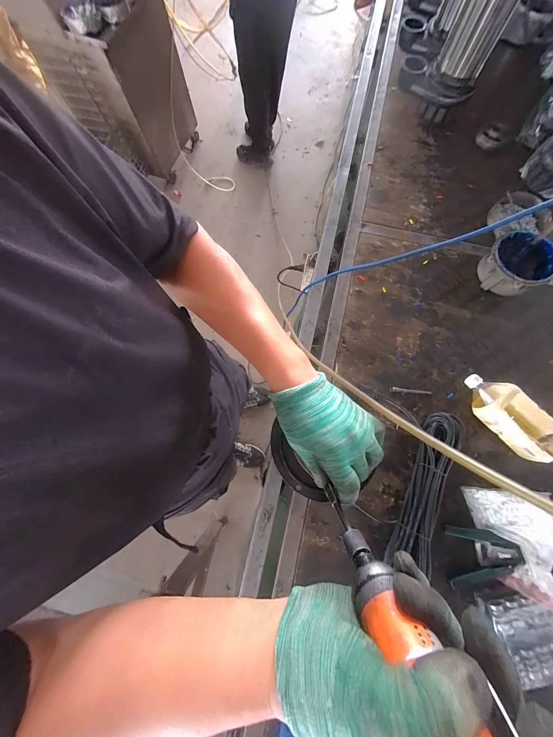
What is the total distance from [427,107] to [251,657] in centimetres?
127.7

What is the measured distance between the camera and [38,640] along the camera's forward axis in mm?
234

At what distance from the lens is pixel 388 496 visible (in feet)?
1.908

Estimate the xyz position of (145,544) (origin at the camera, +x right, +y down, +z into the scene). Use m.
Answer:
(-0.549, 0.735, 1.139)

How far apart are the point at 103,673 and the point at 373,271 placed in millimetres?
798

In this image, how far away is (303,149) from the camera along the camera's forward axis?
187.5 centimetres

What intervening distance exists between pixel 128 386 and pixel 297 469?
0.754ft

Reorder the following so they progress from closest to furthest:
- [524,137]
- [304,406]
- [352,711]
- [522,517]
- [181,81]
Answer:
[352,711]
[304,406]
[522,517]
[524,137]
[181,81]

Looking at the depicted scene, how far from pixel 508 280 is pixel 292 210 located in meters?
1.544

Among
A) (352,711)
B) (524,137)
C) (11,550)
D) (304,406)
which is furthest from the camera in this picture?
(524,137)

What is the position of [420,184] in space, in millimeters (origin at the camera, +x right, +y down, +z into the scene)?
(443, -568, 766)

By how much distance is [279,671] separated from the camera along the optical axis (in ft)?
0.549

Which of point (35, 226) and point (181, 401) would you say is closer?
point (35, 226)

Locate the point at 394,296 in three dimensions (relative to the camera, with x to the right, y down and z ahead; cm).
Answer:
(31.9, -19.7, 68.5)

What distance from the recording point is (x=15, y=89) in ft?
0.538

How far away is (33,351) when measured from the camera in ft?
0.524

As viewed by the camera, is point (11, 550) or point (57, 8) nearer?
point (11, 550)

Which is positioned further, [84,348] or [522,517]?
[522,517]

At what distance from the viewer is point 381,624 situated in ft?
0.559

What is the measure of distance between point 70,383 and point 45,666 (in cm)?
23.5

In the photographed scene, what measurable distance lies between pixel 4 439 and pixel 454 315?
0.824 metres

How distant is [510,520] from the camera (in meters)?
0.535

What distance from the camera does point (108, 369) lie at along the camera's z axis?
20.4cm
